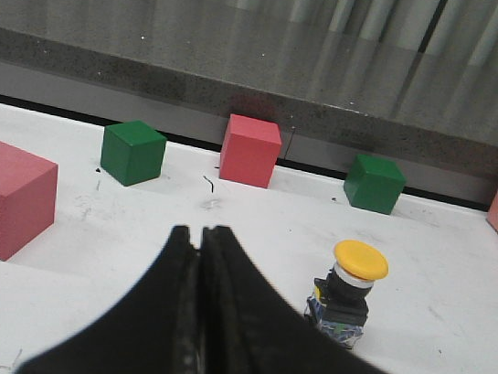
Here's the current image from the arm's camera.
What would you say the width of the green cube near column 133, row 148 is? Close to 6.3 centimetres.
